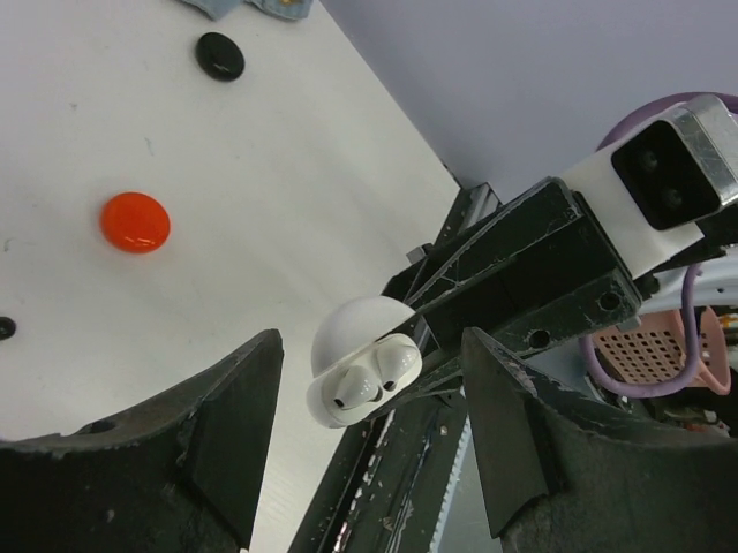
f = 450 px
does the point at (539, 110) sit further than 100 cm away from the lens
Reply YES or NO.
NO
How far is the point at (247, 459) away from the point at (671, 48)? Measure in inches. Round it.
about 27 in
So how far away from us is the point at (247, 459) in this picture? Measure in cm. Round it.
about 11 cm
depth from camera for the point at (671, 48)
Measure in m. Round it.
about 0.55 m
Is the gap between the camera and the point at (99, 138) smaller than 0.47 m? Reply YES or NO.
YES
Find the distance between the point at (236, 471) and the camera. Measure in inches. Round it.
about 4 in
